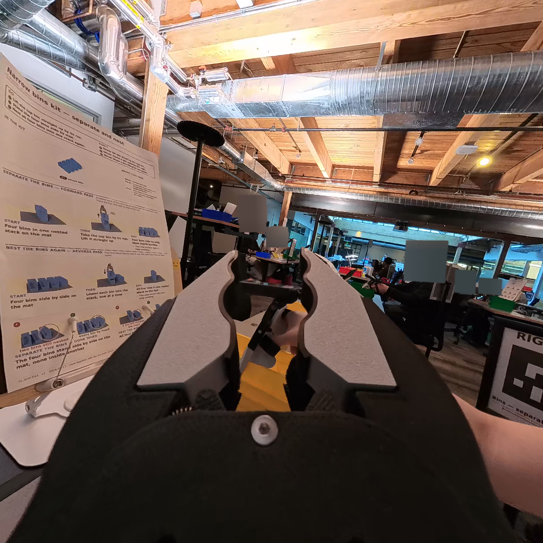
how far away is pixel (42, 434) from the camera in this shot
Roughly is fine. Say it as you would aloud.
Thirty-eight centimetres

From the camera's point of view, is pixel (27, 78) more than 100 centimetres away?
Yes

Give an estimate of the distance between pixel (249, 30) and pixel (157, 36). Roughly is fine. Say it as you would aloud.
Ninety-six centimetres

